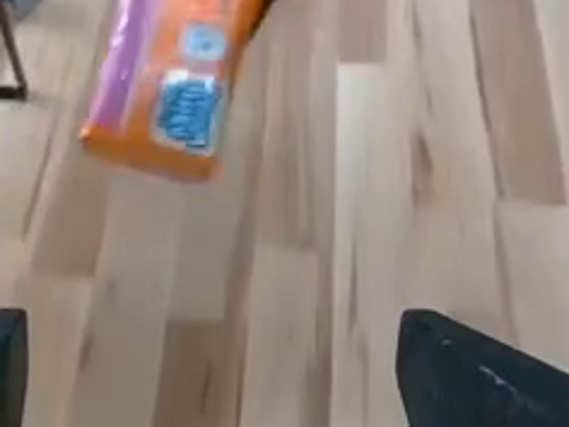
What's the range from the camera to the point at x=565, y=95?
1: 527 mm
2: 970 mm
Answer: 1
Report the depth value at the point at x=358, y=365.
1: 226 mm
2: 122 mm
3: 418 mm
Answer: 3
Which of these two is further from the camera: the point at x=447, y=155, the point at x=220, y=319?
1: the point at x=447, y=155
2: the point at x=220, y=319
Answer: 1
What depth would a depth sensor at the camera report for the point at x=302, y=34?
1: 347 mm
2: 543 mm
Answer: 2
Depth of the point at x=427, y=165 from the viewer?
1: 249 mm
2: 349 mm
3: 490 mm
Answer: 3
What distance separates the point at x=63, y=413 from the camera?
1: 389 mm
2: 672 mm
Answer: 1
